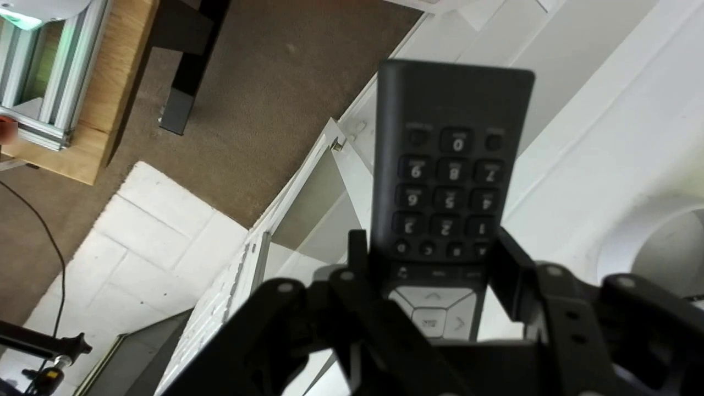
From the camera's viewpoint, the closer of the surface at x=438, y=266 and the surface at x=164, y=370 is the surface at x=438, y=266.
From the camera's viewpoint, the closer of the dark remote at x=448, y=182 and the surface at x=294, y=183 is the dark remote at x=448, y=182.
From the camera's viewpoint, the closer of the surface at x=640, y=111 and the surface at x=284, y=291 is the surface at x=284, y=291.
The image puts the surface at x=150, y=134 at a depth of 138.5 cm.
A straight line from the dark remote at x=448, y=182 to the surface at x=640, y=111 would be 31.0 cm long.
